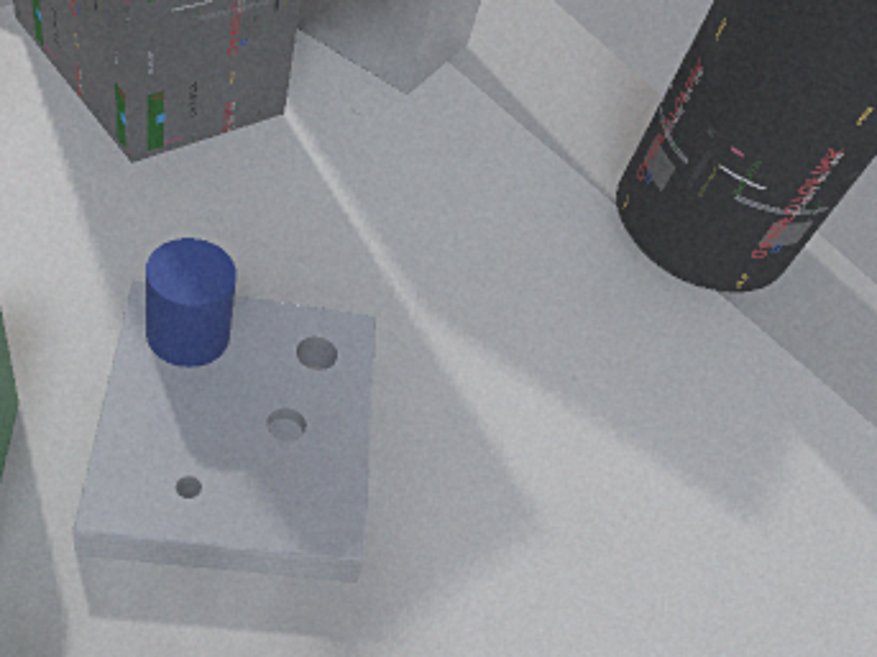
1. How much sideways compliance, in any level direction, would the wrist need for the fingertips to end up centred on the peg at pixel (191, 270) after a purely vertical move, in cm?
13
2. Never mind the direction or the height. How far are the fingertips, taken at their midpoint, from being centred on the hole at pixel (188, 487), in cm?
8
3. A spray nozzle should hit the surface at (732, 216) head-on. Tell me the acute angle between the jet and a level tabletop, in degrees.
0
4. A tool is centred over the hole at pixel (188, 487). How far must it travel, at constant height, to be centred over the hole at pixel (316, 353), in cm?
5
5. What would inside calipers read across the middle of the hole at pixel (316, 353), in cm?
1
